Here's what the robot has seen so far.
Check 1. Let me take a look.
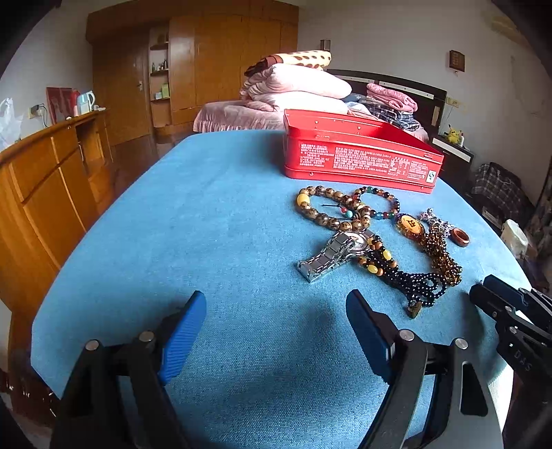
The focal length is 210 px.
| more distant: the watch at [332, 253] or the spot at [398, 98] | the spot at [398, 98] |
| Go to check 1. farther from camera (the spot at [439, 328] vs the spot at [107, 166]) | the spot at [107, 166] |
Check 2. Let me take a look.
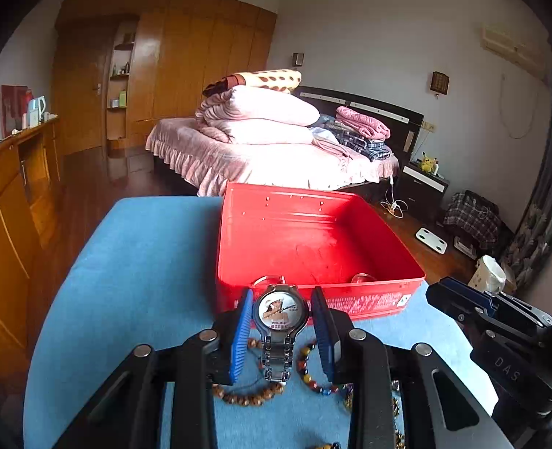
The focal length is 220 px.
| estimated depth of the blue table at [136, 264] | 264 mm |
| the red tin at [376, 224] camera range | 350 mm |
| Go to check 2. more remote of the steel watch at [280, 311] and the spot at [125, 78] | the spot at [125, 78] |
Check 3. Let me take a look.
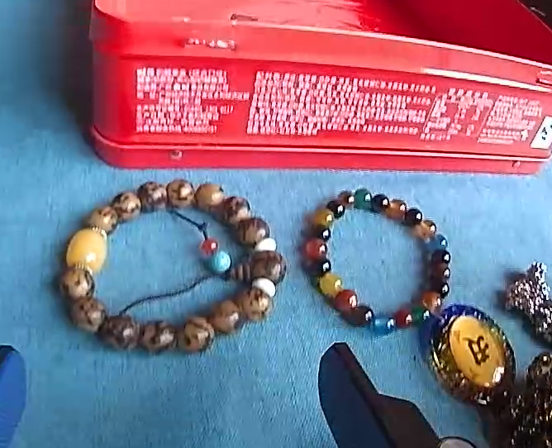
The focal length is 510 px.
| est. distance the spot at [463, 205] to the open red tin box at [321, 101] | 89 mm |
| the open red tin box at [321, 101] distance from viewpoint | 199 mm |
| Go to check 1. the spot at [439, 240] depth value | 164 mm |
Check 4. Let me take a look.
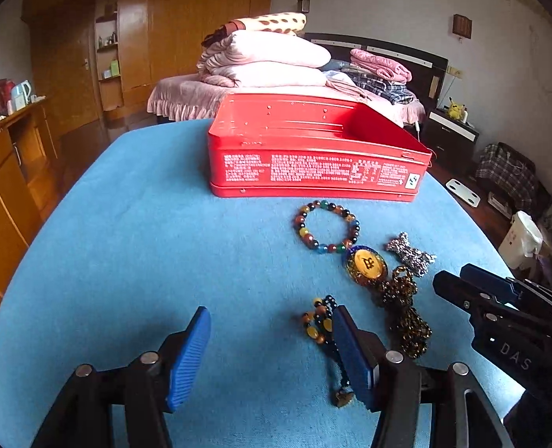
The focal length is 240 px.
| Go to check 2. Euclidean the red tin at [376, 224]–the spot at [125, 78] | 3597 mm |
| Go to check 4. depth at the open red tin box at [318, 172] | 237 mm |
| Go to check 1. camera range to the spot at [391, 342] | 65 mm |
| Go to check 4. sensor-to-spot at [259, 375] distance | 119 mm |
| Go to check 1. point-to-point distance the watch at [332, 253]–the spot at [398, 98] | 1917 mm |
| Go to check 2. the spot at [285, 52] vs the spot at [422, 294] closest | the spot at [422, 294] |
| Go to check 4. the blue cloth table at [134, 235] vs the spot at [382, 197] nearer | the blue cloth table at [134, 235] |
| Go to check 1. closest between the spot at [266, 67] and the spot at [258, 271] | the spot at [258, 271] |
